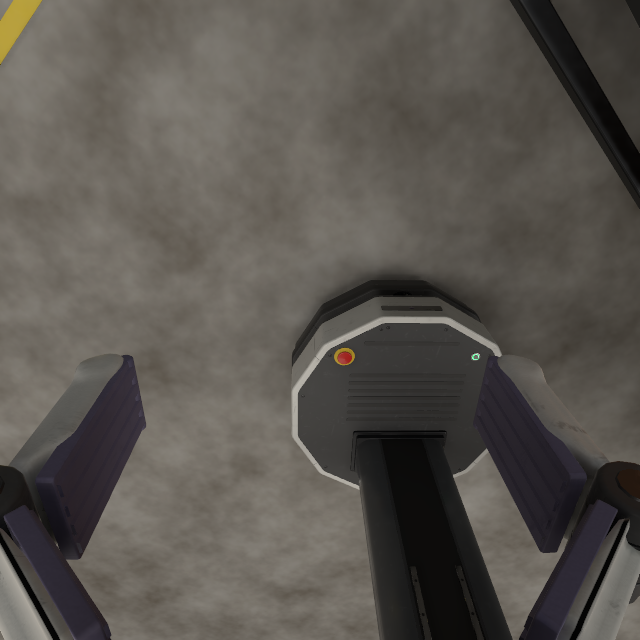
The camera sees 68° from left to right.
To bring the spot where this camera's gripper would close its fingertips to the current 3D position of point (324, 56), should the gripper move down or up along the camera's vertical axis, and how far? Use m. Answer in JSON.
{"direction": "up", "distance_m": 0.588}

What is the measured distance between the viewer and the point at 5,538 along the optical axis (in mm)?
78

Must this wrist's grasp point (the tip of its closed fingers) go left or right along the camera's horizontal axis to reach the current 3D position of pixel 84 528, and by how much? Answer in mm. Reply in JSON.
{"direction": "left", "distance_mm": 48}

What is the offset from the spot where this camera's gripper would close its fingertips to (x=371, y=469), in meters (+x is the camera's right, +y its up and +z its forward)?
(0.122, -0.327, 0.959)

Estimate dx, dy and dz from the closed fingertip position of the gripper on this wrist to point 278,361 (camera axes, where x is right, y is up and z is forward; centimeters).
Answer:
(-12.0, -10.2, 125.1)

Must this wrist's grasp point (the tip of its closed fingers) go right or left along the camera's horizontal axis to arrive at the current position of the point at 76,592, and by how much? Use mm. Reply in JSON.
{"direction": "left", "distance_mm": 34}

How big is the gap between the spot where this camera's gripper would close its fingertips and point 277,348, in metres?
1.237

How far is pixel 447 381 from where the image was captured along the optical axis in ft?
3.694

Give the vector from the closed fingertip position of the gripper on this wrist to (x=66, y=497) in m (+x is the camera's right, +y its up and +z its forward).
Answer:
(-0.048, -0.015, -0.042)

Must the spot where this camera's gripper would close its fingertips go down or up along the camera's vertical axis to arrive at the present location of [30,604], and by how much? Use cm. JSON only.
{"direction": "down", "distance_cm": 2.2}

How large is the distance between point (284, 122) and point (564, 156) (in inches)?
26.52

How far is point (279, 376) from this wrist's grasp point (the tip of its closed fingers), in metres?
1.291

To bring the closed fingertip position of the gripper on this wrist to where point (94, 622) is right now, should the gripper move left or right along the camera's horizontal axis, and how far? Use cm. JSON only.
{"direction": "left", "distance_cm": 3.0}

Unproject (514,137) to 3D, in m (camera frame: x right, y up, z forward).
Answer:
(0.457, 0.429, 1.108)

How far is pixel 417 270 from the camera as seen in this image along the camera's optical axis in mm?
1262

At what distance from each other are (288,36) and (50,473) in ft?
3.620

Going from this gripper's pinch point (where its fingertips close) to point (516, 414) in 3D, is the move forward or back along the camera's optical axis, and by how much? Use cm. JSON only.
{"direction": "back", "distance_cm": 2.2}

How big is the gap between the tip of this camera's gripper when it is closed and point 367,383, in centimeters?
100.0

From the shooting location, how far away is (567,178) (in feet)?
3.797

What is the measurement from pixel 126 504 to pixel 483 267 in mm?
1421
